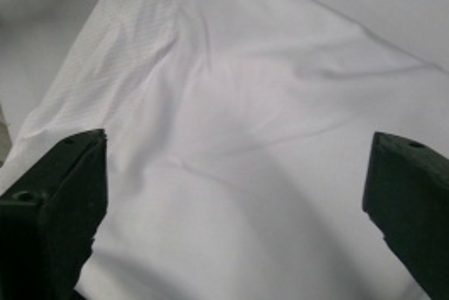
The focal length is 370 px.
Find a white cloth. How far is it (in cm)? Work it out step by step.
Position in the image: (241, 88)
Opposite edges: (73, 49), (392, 254)
Size in pixels = √((392 − 73)² + (254 − 49)²) = 379 px
Actual size ≈ 17.6 cm
Depth = focal length × actual size ÷ size in pixels = 370 × 17.6 ÷ 379 = 17.2 cm
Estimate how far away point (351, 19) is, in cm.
17.1
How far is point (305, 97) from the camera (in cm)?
17.0
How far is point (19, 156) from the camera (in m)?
0.210
